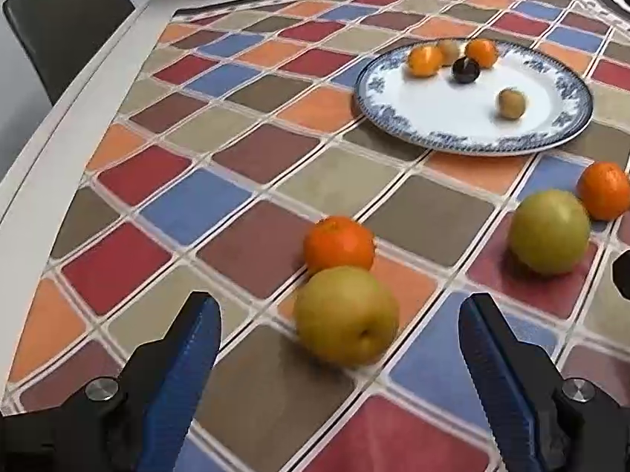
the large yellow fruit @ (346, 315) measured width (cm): 4.7
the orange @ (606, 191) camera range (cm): 25.3
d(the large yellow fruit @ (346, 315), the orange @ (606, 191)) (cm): 18.3
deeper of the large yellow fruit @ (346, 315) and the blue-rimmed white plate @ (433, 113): blue-rimmed white plate
